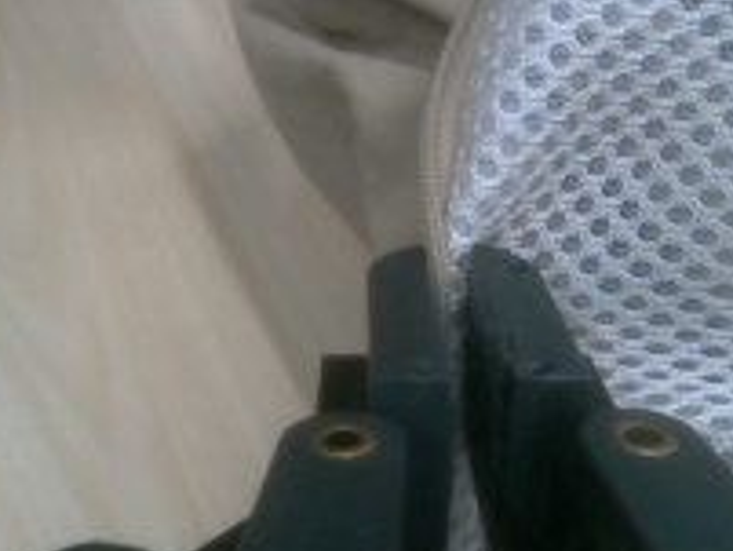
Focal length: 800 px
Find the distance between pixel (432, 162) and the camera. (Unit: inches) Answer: 4.4 in
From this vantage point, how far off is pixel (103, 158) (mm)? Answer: 203 mm
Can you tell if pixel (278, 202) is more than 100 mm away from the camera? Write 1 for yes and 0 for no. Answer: 1
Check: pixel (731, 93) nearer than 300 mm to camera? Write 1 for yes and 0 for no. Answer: 1
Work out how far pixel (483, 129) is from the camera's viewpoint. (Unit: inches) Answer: 4.9 in
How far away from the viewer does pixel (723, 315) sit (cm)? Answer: 15.0 cm
